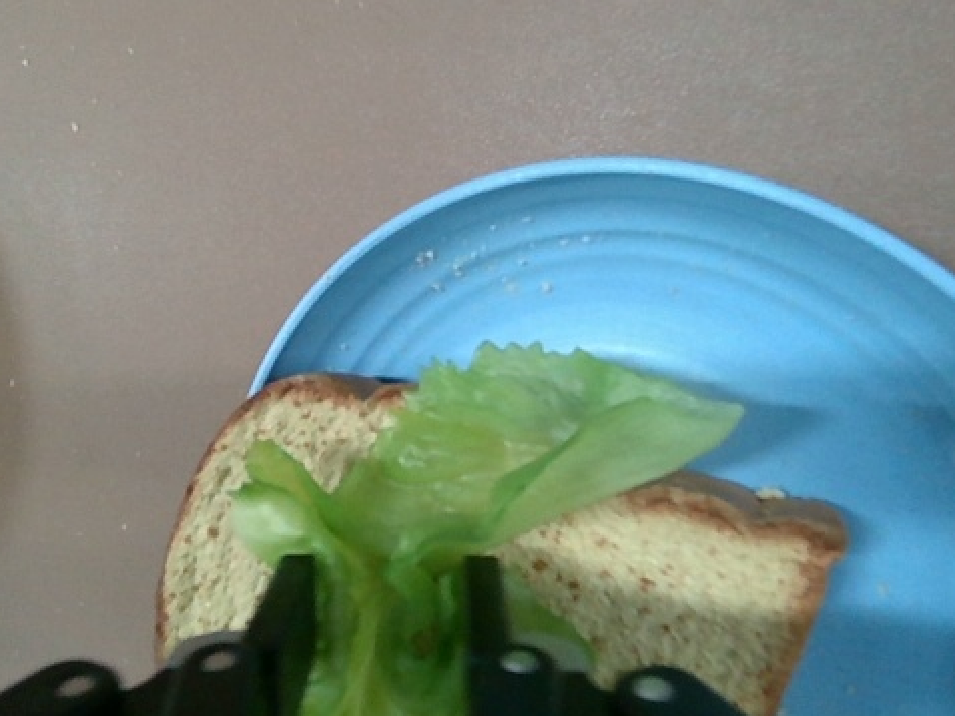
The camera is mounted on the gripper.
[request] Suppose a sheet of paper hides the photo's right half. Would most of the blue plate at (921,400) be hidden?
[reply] yes
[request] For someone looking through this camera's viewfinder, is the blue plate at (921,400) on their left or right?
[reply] right
